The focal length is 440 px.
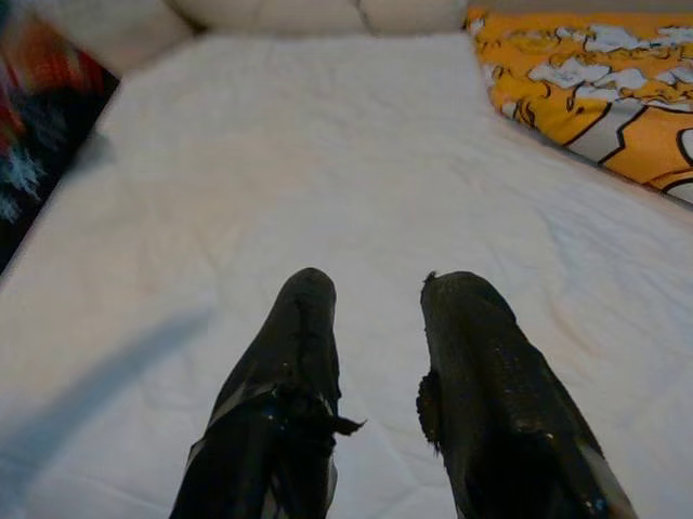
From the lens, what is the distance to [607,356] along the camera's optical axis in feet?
1.105

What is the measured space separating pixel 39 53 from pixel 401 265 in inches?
12.30

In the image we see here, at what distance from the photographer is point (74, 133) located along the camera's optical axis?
0.232 metres

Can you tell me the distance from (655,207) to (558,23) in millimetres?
822

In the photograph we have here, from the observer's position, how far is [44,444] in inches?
11.94

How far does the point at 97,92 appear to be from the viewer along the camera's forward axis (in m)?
0.234

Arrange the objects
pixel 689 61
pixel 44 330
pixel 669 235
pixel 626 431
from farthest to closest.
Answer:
1. pixel 689 61
2. pixel 669 235
3. pixel 44 330
4. pixel 626 431

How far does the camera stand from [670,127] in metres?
0.514

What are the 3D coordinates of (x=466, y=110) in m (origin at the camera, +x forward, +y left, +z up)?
(0.717, -0.202, 0.239)

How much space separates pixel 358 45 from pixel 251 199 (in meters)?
0.681

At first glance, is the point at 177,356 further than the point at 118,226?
No

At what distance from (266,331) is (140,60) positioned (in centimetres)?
107.0

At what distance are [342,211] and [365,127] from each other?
0.777 ft

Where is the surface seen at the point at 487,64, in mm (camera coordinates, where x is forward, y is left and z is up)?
(870, -288, 383)

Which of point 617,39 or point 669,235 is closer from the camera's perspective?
point 669,235

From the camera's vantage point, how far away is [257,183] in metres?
0.552

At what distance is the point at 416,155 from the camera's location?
603 millimetres

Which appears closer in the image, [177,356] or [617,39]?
[177,356]

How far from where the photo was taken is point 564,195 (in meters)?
0.512

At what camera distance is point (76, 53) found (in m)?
0.223

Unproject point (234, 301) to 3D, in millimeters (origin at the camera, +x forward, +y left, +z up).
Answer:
(393, 97, -40)

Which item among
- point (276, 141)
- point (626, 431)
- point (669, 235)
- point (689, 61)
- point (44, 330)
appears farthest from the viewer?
point (689, 61)

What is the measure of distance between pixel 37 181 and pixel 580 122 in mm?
588
